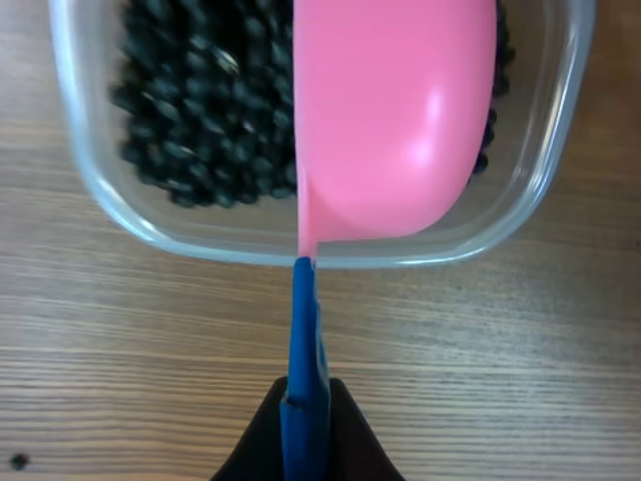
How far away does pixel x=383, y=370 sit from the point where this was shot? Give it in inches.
approx. 10.6 inches

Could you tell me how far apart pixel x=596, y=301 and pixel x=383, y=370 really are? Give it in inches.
approx. 5.2 inches

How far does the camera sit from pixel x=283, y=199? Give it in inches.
approx. 7.5 inches

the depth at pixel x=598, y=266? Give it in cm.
approx. 24.8 centimeters

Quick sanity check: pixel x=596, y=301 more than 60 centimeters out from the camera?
no

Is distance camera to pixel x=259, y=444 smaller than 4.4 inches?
yes

